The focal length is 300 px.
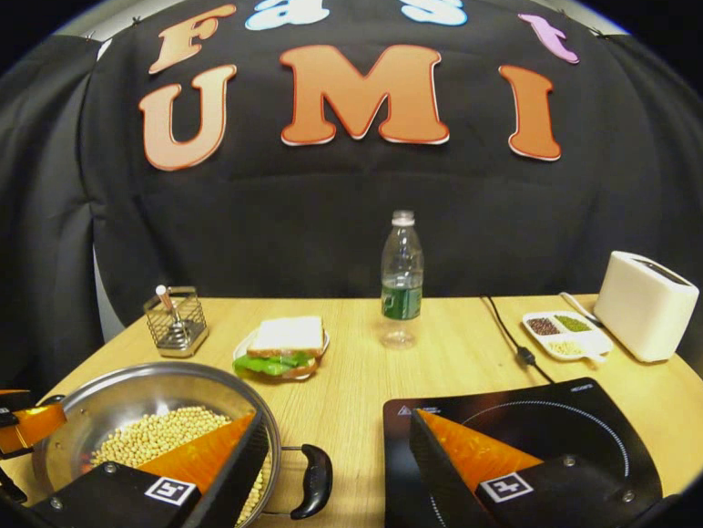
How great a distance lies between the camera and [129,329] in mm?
513

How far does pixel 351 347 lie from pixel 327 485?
0.325 metres

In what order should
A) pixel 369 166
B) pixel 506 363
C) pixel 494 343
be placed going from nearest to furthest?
pixel 506 363 < pixel 494 343 < pixel 369 166

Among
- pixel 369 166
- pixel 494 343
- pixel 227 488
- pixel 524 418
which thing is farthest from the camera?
pixel 369 166

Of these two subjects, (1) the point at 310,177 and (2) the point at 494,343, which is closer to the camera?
(2) the point at 494,343

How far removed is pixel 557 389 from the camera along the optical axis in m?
0.247

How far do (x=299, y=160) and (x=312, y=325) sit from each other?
1.329 ft

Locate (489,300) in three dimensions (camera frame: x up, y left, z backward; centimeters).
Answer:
(-8.3, -30.1, -58.2)

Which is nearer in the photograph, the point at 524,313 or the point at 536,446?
the point at 536,446

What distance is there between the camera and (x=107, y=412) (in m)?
0.216

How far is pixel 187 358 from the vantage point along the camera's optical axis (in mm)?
425

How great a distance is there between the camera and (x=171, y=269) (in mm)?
711

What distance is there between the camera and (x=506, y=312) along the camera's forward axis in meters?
0.541

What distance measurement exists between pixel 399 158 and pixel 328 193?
183mm

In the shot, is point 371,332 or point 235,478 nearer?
point 235,478

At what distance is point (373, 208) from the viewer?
645 millimetres

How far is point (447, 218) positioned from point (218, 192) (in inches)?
21.37

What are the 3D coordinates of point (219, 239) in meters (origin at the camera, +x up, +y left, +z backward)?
(0.076, 0.328, -0.675)

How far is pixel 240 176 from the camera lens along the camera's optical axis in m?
0.620

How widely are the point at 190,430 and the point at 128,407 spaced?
10.1 centimetres

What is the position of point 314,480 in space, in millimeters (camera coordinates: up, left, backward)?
(-166, 23, -146)

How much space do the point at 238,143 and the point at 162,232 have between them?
1.128 ft

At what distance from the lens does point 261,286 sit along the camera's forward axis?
2.347 feet
